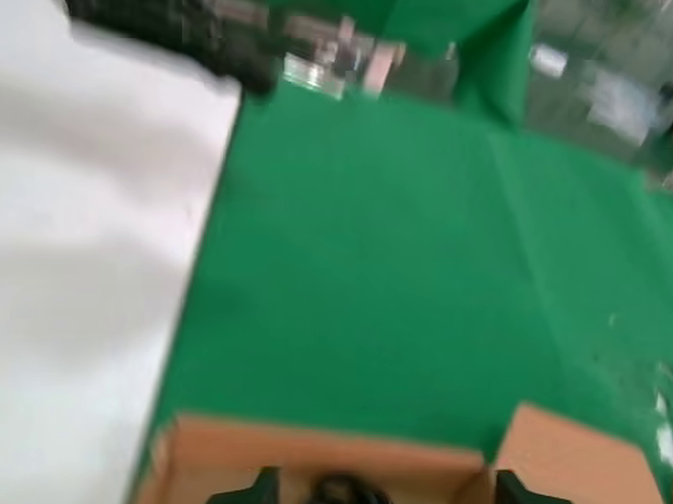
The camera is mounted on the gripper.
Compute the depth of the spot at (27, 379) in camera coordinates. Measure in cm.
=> 30.4
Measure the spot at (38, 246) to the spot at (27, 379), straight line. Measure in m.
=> 0.104
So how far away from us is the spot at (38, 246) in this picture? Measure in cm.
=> 36.9
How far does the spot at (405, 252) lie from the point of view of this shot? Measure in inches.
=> 18.6
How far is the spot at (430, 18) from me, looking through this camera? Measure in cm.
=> 119.4
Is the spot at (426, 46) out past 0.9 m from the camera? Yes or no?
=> Yes.
